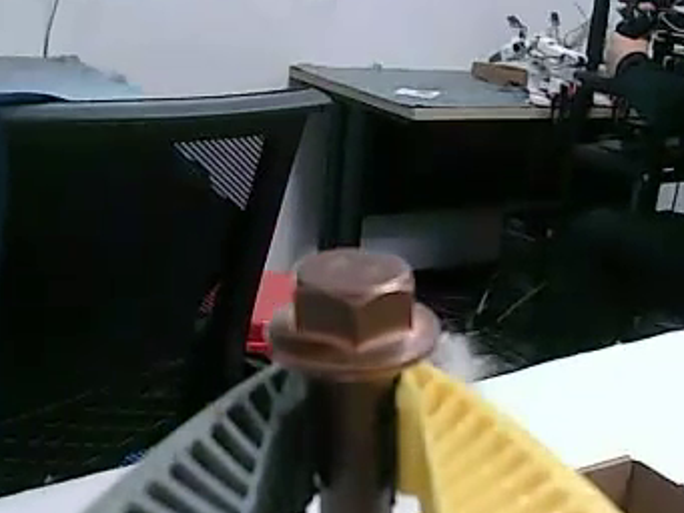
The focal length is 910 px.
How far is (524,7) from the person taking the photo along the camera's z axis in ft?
6.786

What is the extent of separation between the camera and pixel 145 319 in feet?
1.751

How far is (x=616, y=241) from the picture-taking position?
5.025ft

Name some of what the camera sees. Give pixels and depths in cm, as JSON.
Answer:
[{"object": "copper bolt", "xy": [356, 361], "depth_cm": 11.0}]

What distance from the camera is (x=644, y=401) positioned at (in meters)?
0.587

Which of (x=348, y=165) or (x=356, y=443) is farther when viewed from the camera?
(x=348, y=165)

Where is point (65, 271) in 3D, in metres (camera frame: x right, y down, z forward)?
(-0.139, 0.007, 0.468)

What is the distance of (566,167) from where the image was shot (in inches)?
70.08

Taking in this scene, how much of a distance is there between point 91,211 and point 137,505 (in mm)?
387

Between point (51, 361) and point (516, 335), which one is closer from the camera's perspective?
point (51, 361)

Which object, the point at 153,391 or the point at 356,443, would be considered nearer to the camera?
the point at 356,443

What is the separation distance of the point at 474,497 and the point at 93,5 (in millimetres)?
1599

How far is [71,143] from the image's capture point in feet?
1.402

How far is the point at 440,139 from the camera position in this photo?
1.920m

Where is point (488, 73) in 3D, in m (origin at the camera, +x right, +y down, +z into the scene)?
(0.322, -0.403, 1.978)

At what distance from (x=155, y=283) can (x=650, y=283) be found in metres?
1.141

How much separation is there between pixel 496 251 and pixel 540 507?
2.064m

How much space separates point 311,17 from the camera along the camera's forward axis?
5.876 feet
